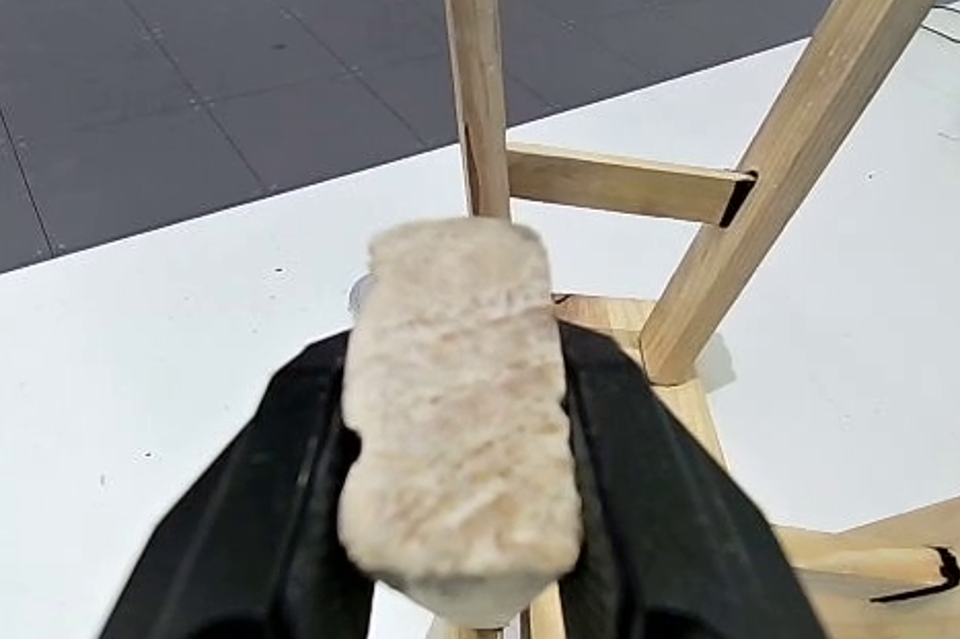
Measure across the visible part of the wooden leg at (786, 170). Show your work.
Actual size ~ 2.8 cm
Edges: (748, 148), (810, 185)
Size in the image = sqrt((810 - 748)**2 + (185 - 148)**2) = 72 px
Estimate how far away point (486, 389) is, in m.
0.066
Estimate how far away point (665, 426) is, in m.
0.064
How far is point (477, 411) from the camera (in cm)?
6.5
